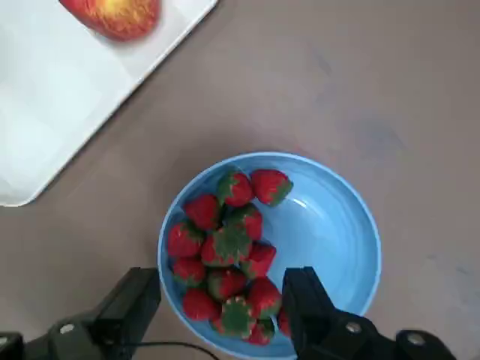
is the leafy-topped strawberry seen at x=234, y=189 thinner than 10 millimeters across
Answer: No
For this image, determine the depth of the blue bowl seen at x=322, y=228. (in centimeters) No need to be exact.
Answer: 27 centimeters.
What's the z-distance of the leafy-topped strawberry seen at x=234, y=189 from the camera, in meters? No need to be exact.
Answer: Somewhere near 0.24 meters.
